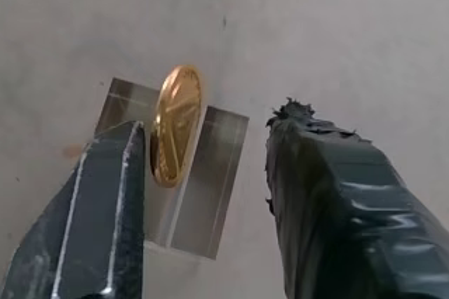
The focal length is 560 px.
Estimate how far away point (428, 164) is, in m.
0.143
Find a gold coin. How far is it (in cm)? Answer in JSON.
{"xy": [177, 115], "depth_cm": 11.7}
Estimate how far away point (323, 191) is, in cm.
7.4
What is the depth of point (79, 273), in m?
0.063
